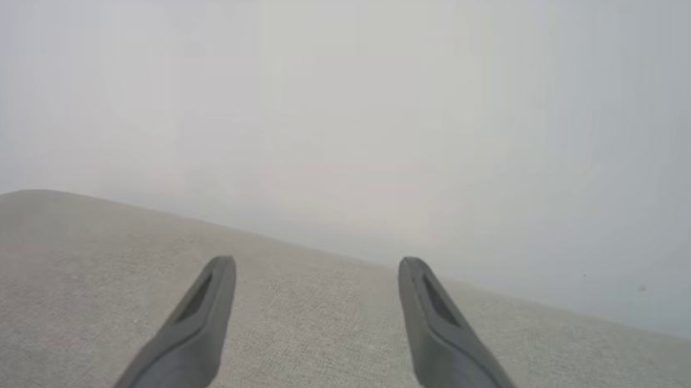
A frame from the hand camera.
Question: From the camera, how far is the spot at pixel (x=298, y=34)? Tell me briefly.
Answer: Roughly 533 mm from the viewpoint.

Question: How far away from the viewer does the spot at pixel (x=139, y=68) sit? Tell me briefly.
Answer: Looks like 623 mm.

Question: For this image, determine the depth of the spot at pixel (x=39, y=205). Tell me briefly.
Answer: The depth is 527 mm.

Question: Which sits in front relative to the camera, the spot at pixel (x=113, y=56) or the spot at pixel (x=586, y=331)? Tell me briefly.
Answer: The spot at pixel (x=586, y=331) is the nearer one.

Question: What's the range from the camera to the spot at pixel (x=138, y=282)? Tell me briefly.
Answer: Roughly 359 mm from the viewpoint.

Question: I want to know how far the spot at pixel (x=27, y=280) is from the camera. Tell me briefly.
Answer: It's roughly 354 mm from the lens.

